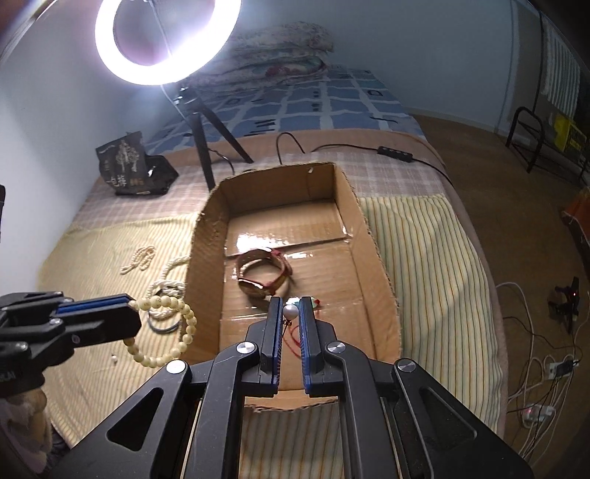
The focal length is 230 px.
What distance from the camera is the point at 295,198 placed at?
31.4 cm

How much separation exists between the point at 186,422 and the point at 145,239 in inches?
14.30

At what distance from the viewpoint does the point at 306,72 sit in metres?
0.808

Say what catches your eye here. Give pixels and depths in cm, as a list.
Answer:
- pearl earring (290, 312): 12.6 cm
- cardboard box (361, 245): 22.1 cm

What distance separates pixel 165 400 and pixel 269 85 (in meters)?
1.141

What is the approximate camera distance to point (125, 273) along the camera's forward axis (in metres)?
0.297

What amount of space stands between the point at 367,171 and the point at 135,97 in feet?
3.105

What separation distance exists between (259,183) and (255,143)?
0.773ft

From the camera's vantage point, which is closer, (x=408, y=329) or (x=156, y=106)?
(x=408, y=329)

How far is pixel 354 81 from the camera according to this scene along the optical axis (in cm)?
83.4

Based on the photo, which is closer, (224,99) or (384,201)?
(384,201)

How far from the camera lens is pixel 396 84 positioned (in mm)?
1108

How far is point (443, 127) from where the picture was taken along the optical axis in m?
1.112

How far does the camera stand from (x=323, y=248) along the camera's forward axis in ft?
0.875

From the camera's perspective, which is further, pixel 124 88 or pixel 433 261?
pixel 124 88

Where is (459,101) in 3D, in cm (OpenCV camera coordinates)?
(121.5, -103.0, 103.6)

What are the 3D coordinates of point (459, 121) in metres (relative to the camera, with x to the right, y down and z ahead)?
(1.266, -0.927, 1.152)

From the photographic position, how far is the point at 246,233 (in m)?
0.297
